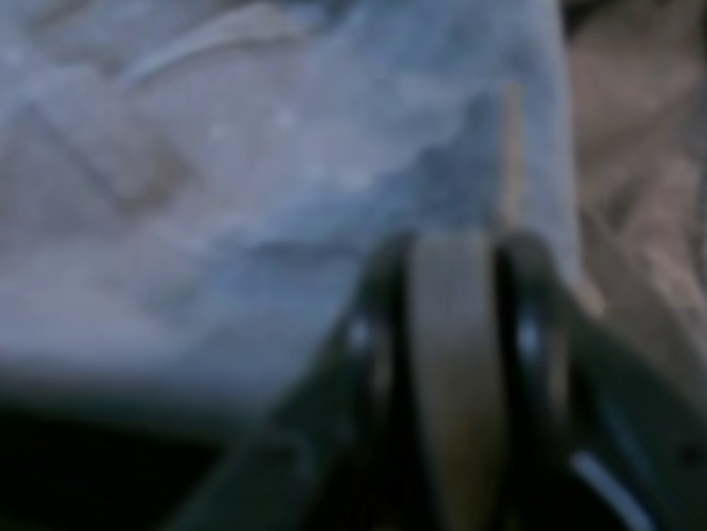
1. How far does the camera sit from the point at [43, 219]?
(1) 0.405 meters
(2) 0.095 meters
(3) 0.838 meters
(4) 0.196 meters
(4) 0.196 meters
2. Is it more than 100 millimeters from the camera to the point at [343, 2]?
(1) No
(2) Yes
(2) Yes
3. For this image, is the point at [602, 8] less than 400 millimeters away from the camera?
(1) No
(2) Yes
(2) Yes
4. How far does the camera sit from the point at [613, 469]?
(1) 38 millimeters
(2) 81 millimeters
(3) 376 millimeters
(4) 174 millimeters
(2) 81 millimeters
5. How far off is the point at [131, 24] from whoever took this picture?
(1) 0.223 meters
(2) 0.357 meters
(1) 0.223 meters
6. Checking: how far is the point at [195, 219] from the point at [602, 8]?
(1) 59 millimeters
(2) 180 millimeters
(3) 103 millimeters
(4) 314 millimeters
(3) 103 millimeters
